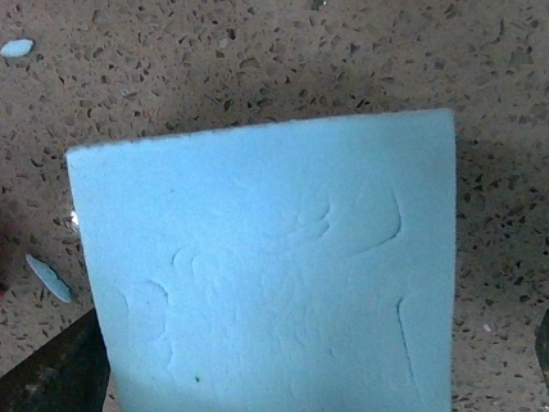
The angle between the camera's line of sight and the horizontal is 82 deg.
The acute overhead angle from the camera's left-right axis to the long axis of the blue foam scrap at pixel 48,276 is 50 deg.
